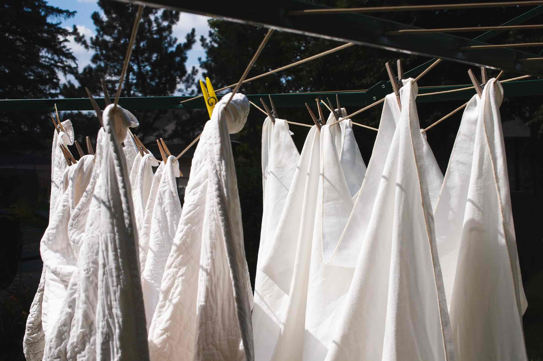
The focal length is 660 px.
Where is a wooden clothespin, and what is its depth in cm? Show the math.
Pixel: (393, 83)
Endpoints: (387, 61), (401, 109)
Span in the image = sqrt((401 - 387)^2 + (109 - 61)^2) = 50 px
Real span ≈ 7.5 cm
Depth = focal length * real span / span in the image = 660 * 7.5 / 50 = 99.0 cm
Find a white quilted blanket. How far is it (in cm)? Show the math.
Pixel: (105, 267)
Endpoints: (96, 359), (120, 109)
Span in the image = sqrt((120 - 96)^2 + (359 - 109)^2) = 251 px
Real span ≈ 32.2 cm
Depth = focal length * real span / span in the image = 660 * 32.2 / 251 = 84.7 cm
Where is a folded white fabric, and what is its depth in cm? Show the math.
Pixel: (482, 239)
Endpoints: (475, 96), (486, 359)
Span in the image = sqrt((486 - 475)^2 + (359 - 96)^2) = 263 px
Real span ≈ 39.9 cm
Depth = focal length * real span / span in the image = 660 * 39.9 / 263 = 100.1 cm
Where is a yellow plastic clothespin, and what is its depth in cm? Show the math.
Pixel: (208, 95)
Endpoints: (206, 77), (210, 118)
Span in the image = sqrt((210 - 206)^2 + (118 - 77)^2) = 41 px
Real span ≈ 6.5 cm
Depth = focal length * real span / span in the image = 660 * 6.5 / 41 = 104.6 cm
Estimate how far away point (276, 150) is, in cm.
135.0
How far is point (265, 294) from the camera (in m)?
1.20
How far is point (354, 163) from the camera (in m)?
1.40
